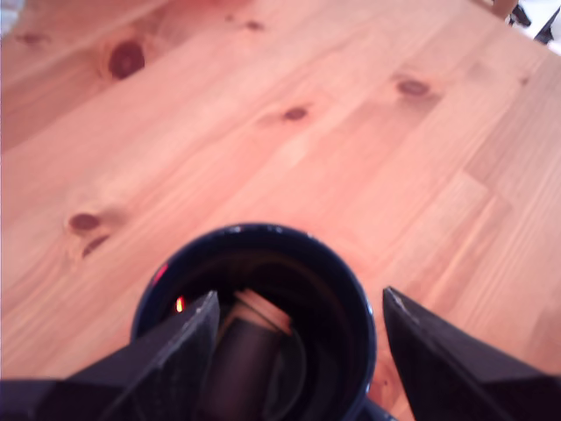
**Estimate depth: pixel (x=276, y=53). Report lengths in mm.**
331 mm

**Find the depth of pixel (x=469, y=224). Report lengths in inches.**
11.0 in

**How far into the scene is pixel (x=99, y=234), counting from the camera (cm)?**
23.9 cm

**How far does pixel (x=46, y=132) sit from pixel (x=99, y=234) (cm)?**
8.7 cm

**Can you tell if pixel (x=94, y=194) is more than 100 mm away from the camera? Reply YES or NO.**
YES

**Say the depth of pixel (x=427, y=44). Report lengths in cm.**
36.4 cm

